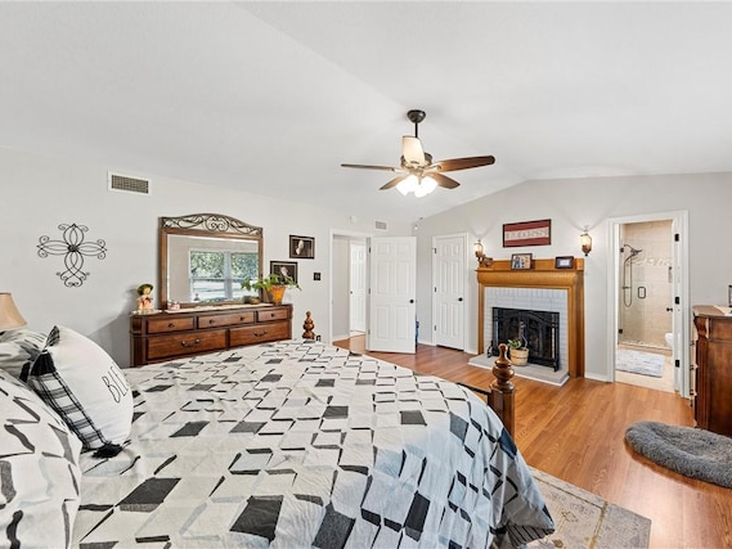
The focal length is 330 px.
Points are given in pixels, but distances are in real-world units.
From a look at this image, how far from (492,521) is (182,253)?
3.74 m

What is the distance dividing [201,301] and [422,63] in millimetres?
3317

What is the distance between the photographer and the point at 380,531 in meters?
0.99

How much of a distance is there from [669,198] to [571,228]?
3.32 ft

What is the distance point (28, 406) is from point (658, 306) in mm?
7467

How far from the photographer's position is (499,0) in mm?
1511

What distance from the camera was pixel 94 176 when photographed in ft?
10.7

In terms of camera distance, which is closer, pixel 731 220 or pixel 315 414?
pixel 315 414

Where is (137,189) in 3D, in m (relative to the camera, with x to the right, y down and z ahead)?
(-2.29, -0.85, 3.49)

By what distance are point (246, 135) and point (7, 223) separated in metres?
2.03

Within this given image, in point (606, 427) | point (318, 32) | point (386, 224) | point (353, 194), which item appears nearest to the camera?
point (318, 32)

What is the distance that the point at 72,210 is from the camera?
3.17 meters

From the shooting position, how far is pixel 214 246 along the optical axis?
4032 millimetres

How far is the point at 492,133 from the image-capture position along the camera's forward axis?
9.82ft

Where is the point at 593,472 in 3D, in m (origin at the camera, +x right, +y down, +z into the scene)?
(1.54, 1.33, 2.15)

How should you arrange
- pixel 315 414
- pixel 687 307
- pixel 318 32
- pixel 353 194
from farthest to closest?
1. pixel 353 194
2. pixel 687 307
3. pixel 318 32
4. pixel 315 414

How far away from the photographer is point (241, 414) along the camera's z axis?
4.66 feet

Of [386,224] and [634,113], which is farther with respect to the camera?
[386,224]

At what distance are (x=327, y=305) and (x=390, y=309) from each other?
1054 millimetres

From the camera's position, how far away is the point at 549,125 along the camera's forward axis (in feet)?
8.82

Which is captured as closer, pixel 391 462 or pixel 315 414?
pixel 391 462

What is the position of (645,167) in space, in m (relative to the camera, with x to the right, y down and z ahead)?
(2.97, -1.14, 3.37)

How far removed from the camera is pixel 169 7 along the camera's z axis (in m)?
1.75
